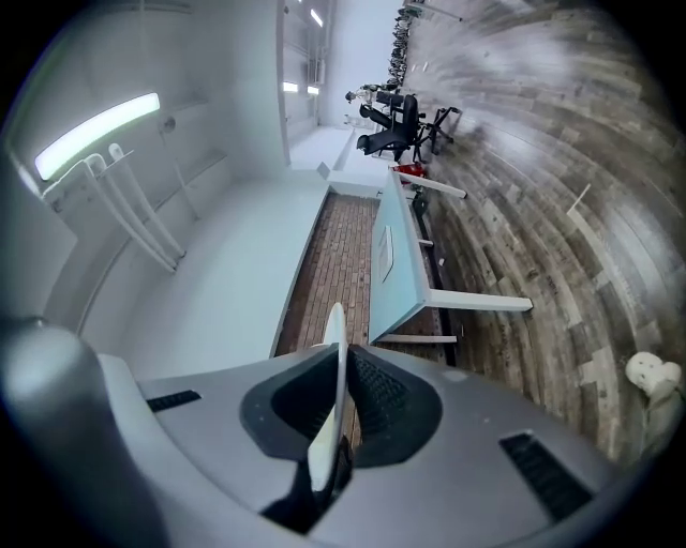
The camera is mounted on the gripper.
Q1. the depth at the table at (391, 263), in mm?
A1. Roughly 861 millimetres.

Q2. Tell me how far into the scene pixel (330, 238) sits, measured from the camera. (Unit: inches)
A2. Roughly 72.3 inches.

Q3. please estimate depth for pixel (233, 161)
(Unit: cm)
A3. Roughly 204.6 centimetres.

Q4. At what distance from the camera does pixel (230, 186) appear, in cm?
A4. Roughly 219.2 centimetres.

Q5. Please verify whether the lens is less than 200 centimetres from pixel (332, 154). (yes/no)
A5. No.

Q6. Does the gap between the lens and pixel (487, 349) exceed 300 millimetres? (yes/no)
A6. Yes.

